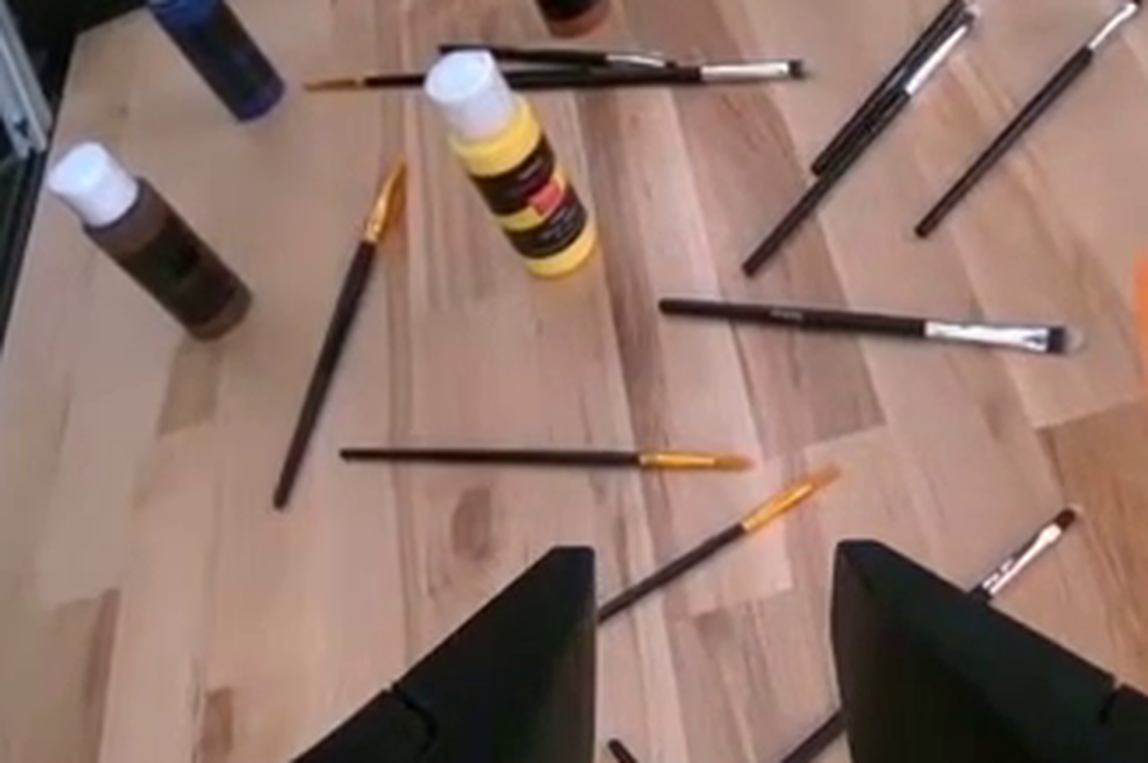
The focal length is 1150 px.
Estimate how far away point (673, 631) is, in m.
0.370
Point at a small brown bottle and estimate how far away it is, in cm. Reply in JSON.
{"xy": [124, 211], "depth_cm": 45.6}
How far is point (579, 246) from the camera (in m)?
0.465
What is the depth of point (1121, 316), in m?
0.379
